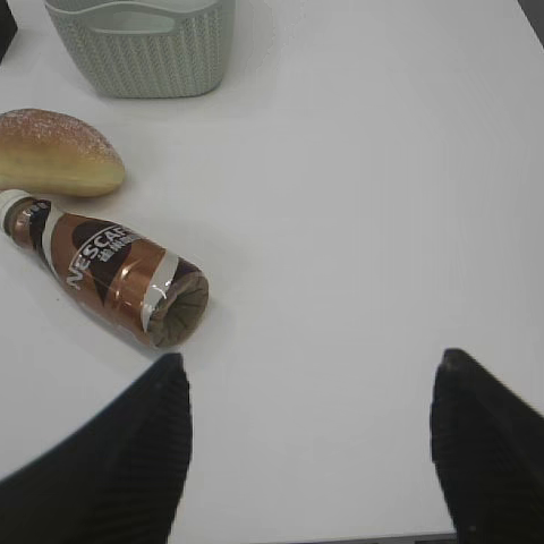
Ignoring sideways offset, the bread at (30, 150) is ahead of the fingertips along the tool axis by 29.9 cm.
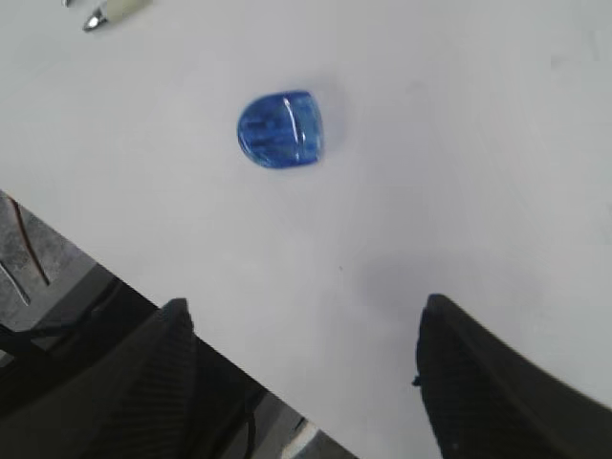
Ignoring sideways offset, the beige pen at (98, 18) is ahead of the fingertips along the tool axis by 17.2 cm.
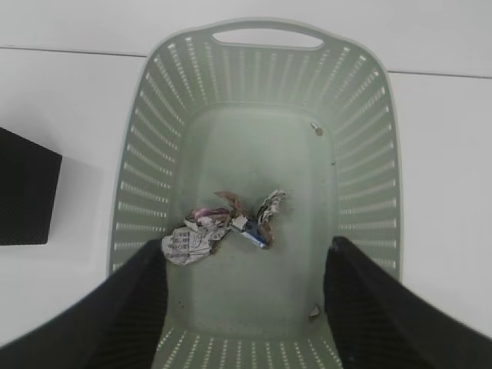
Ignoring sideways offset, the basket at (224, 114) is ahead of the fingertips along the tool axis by 20.3 cm.
